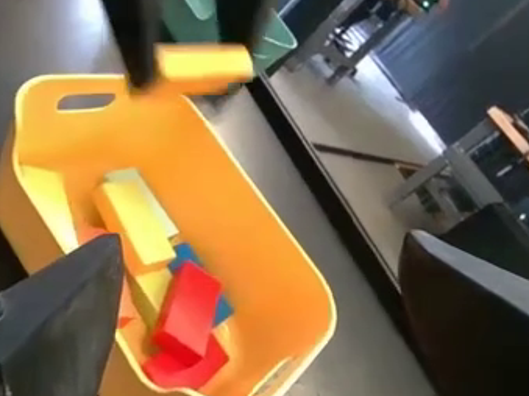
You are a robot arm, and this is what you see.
**Question:** Would cropping away the right half of the photo leave the yellow-green block located at (x=150, y=284) in it?
A: no
B: yes
**Answer:** B

**Question:** Which way should the gripper drift, left or right, to steer clear of the red block located at (x=184, y=326)?
A: left
B: right
**Answer:** B

**Question:** Suppose the picture is rotated 270 degrees clockwise. Is the yellow-green block located at (x=150, y=284) then in the bottom or top half?
A: top
B: bottom
**Answer:** B

